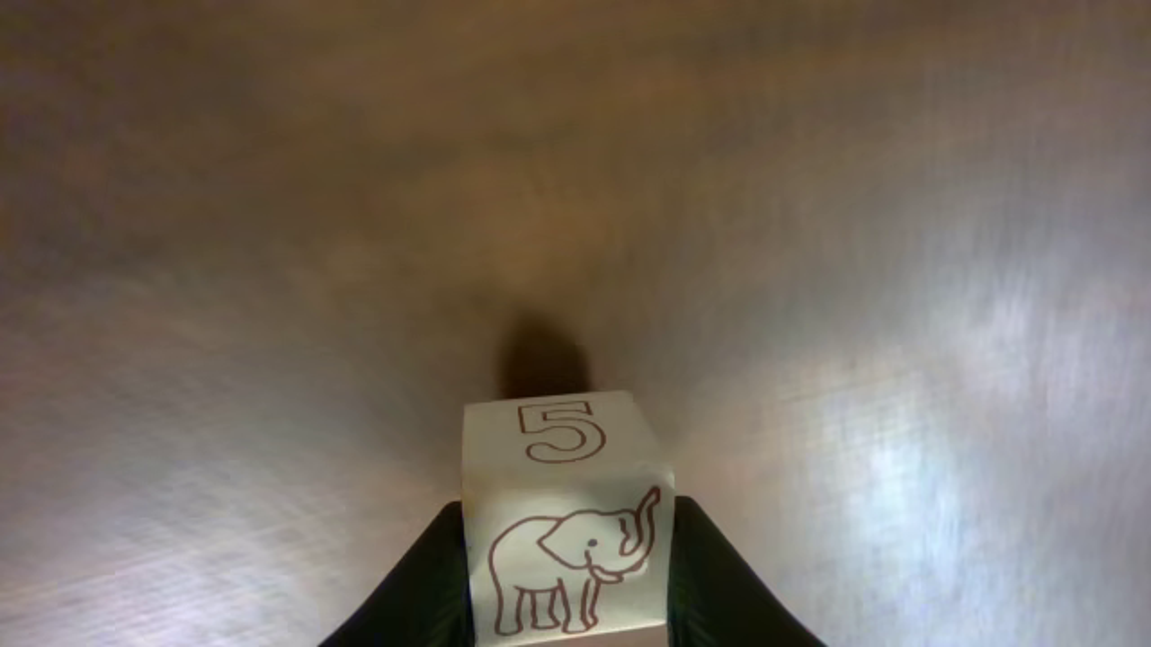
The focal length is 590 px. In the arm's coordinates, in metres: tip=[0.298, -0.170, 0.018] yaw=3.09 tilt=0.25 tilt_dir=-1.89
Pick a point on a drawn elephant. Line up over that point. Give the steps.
Drawn elephant: pixel (569, 554)
Going straight down, the gripper lands at: (571, 531)
Error right in the image ≈ -0.001 m
Error up in the image ≈ 0.000 m
Image right, in the arm's axes = (cos(yaw), sin(yaw)) = (cos(3.09), sin(3.09)) = (-0.999, 0.052)
Image up, in the arm's axes = (-sin(yaw), cos(yaw)) = (-0.052, -0.999)
Move = error right * image right + error up * image up = -0.001 * (-0.999, 0.052) + 0.000 * (-0.052, -0.999) = (0.001, 0.000) m
New position = tip + move = (0.298, -0.170) + (0.001, 0.000) = (0.299, -0.170) m
Distance to move = sqrt(0.001^2 + 0.000^2) = 0.001 m
Lined up before moving (within 0.02 m)? 0.001 < 0.02, so yes
